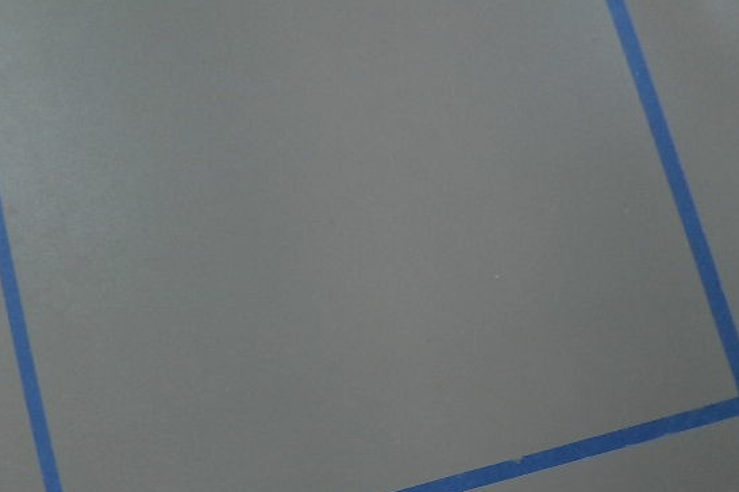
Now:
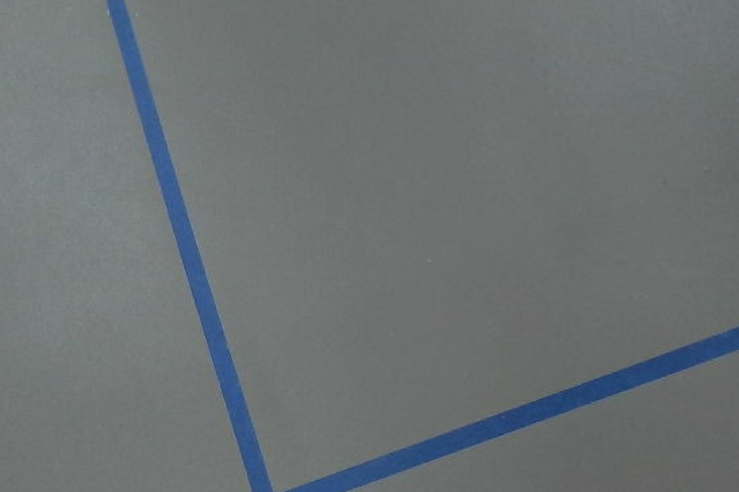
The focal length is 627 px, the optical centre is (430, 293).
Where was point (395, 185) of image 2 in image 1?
[205, 320]
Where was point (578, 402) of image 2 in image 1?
out of view
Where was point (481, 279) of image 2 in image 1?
[269, 409]
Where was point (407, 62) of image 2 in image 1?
[225, 211]
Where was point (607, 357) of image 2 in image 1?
[364, 486]
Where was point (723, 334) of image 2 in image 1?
[460, 475]
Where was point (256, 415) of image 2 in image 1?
out of view
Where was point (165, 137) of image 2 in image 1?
[14, 255]
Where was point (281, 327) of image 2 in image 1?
[99, 434]
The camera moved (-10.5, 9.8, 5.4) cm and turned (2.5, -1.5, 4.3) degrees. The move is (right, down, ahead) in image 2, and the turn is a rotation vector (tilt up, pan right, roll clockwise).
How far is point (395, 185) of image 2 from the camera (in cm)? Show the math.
Same point in image 1: (205, 320)
Lens distortion: small
Without the rotation = (205, 320) rotated by (-2.5, 1.5, -4.3) degrees = (226, 363)
Parallax in y = 363 − 185 = 178 px
Pixels from centre = 363 − 293 = 70 px
Depth = (focal length × move down − pixels from centre × move ahead) / parallax = (627 × 9.8 − 70 × 5.4) / 178 = (6144.6 − 378) / 178 = 5766.6 / 178 = 32.4 cm
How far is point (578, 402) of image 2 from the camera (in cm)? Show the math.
Same point in image 1: out of view, so can't triangulate
Estimated depth ≈ 30.2 cm
